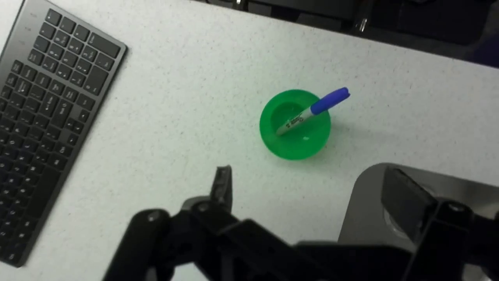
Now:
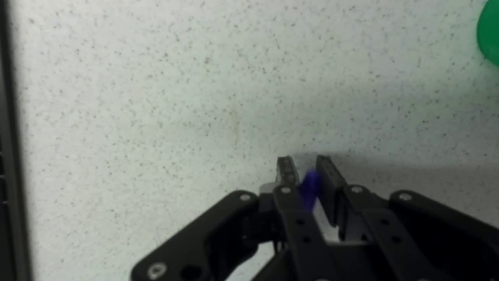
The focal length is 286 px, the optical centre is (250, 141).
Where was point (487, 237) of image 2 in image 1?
on the gripper
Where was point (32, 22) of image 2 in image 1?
[116, 99]
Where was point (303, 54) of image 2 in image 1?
[221, 141]
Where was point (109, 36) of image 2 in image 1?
[145, 113]
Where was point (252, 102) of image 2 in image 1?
[196, 155]
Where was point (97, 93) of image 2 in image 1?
[130, 133]
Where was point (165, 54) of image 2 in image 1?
[165, 126]
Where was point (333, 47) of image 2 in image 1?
[234, 142]
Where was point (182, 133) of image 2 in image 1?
[161, 160]
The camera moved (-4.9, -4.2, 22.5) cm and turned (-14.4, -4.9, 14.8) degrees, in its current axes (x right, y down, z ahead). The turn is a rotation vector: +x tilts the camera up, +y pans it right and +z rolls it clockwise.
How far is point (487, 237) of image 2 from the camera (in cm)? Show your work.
In image 1: it moves with the camera, so can't triangulate
Depth: about 9.5 cm
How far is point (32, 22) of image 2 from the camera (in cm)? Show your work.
In image 1: (116, 99)
Lens distortion: small
Without the rotation = (116, 99) rotated by (14.4, 4.9, -14.8) degrees = (123, 59)
Disparity in x = 123 - 32 = 91 px
Pixels from centre = 123 - 250 = -127 px
Depth = (focal length * move right - pixels from centre * move ahead) / disparity = (286 * (-4.9) - (-127) * 22.5) / 91 = (-1401.4 - (-2857.5)) / 91 = 1456.1 / 91 = 16.0 cm
